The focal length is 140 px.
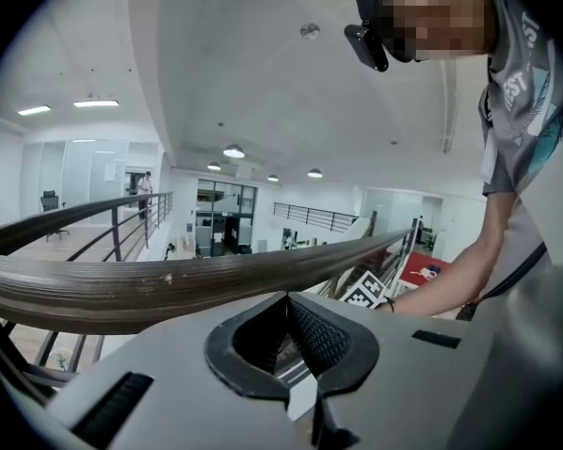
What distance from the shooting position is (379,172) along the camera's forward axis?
426.2cm

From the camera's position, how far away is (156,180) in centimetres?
317.2

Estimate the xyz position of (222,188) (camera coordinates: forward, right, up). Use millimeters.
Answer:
(7716, -3379, 2074)

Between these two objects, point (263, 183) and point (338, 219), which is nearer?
point (338, 219)

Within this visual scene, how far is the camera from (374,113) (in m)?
2.04

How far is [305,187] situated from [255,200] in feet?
10.99

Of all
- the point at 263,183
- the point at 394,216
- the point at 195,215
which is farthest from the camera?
the point at 263,183

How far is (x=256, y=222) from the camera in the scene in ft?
30.24

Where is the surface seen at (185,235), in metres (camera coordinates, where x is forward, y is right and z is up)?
(6.637, -4.966, -0.572)

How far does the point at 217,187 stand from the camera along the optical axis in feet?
24.70

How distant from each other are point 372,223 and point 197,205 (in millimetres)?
8200

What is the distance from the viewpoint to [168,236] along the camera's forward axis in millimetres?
2769

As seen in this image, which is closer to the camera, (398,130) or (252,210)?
(398,130)

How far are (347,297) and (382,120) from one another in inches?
139.36

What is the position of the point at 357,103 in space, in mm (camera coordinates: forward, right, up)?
(1939, 1386, 2265)

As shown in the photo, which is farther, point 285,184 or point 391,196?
point 285,184

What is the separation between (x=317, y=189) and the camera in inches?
269.64

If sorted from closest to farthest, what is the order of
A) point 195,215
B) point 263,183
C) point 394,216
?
point 394,216 → point 195,215 → point 263,183

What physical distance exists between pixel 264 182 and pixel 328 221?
469.2 cm

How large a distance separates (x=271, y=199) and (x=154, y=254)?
8.07 meters

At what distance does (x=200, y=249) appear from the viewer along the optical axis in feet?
24.70

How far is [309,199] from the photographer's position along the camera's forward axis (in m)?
7.25

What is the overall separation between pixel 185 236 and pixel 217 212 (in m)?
2.22
